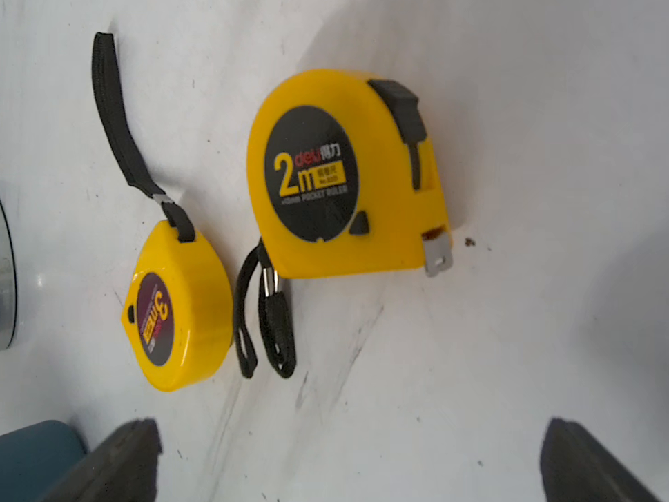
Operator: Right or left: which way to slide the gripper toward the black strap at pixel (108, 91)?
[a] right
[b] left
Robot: b
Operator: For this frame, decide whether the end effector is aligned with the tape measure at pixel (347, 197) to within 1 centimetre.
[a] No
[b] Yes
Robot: a
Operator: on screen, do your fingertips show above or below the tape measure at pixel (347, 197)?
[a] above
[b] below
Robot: b
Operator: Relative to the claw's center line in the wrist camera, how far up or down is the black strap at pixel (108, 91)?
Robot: 1.9 centimetres up.
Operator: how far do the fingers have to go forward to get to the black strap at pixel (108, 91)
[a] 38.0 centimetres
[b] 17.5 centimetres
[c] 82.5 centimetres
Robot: b
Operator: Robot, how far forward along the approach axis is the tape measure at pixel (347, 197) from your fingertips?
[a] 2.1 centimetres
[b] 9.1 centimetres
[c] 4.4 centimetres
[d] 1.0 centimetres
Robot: c
